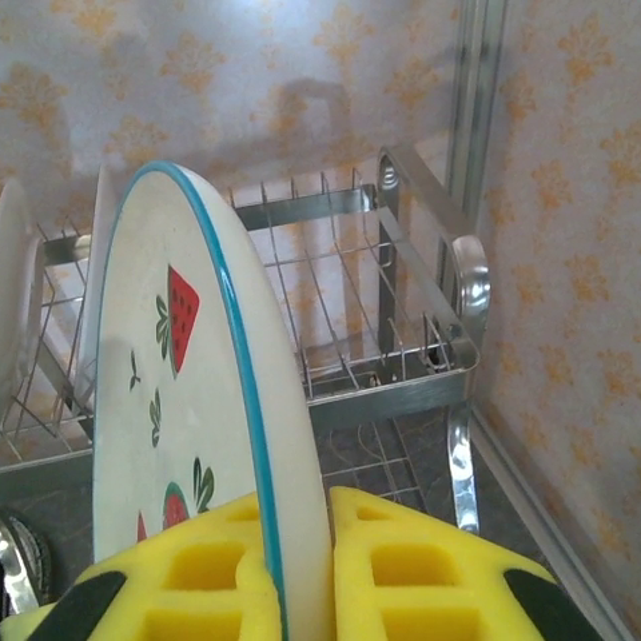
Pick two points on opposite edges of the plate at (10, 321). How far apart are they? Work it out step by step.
Actual size ≈ 15.3 cm
Opposite edges: (3, 416), (21, 184)
Size in pixels = √((21 − 3)² + (416 − 184)²) = 233 px
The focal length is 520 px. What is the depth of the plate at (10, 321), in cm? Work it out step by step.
Distance = focal length × actual size ÷ size in pixels = 520 × 15.3 ÷ 233 = 34.1 cm
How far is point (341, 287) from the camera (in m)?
0.697
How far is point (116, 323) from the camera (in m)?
0.211
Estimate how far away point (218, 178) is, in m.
0.546
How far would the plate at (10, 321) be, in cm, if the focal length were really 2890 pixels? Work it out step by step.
Distance = focal length × actual size ÷ size in pixels = 2890 × 15.3 ÷ 233 = 189.8 cm
